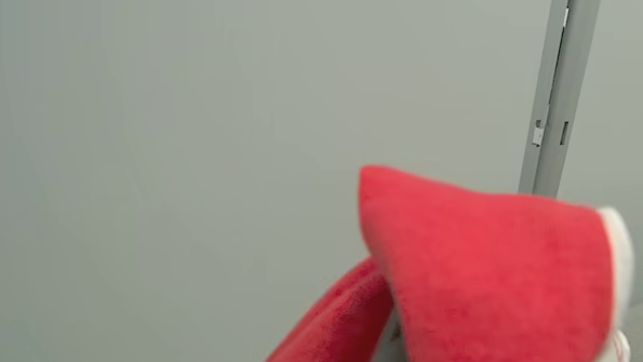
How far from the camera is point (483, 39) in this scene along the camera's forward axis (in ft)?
2.19

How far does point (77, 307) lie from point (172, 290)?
3.76 inches

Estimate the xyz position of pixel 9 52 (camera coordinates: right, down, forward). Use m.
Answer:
(-0.265, -0.108, 0.536)

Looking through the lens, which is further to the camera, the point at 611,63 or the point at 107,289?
the point at 611,63

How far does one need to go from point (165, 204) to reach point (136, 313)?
0.13 m

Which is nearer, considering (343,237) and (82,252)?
(82,252)

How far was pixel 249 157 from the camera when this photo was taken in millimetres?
627

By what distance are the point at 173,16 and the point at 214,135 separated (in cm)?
11.8

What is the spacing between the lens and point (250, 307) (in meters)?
0.68

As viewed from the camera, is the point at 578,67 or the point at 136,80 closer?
the point at 136,80

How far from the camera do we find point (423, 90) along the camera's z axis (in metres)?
0.67

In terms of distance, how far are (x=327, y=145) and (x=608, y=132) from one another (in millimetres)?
460

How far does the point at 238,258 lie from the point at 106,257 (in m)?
0.14

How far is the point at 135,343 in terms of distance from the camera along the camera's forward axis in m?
0.64

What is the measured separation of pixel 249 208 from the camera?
642mm

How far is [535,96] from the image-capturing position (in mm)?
720

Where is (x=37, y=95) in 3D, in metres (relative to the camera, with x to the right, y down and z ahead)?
(-0.252, -0.074, 0.553)

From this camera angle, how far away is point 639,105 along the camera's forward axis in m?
0.78

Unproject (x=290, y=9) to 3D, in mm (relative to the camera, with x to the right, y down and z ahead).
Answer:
(-27, -174, 593)

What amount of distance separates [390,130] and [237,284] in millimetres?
266

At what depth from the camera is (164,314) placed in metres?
0.65
